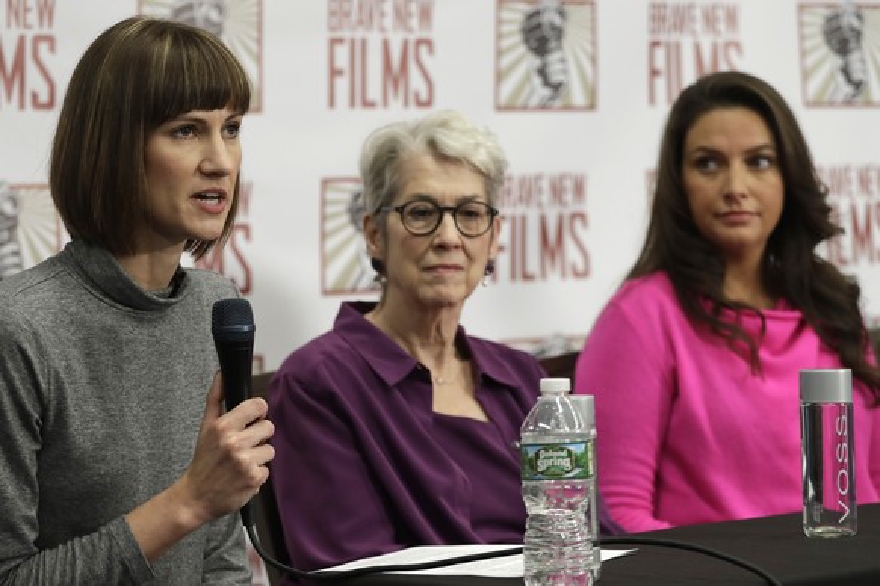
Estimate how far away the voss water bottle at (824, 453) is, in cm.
401.1
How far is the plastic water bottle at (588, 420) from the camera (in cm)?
383.6
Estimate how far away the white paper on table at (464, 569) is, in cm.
386.5
